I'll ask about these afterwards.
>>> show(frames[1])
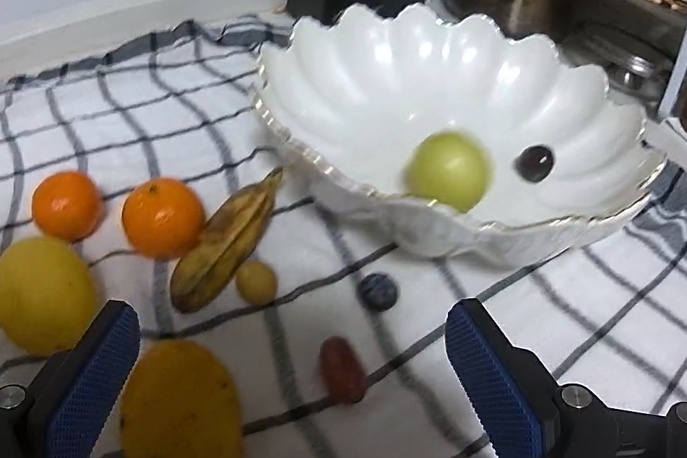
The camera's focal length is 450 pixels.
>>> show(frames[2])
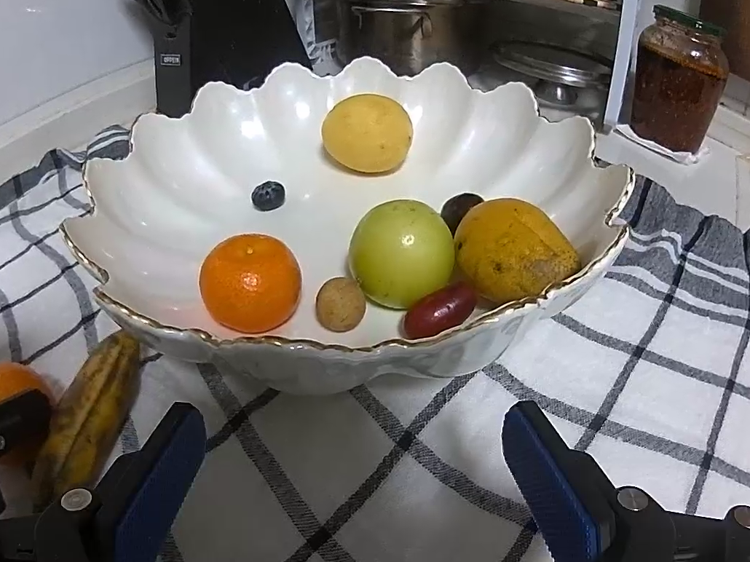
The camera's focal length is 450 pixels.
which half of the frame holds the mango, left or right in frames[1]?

left

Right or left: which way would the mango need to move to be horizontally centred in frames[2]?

left

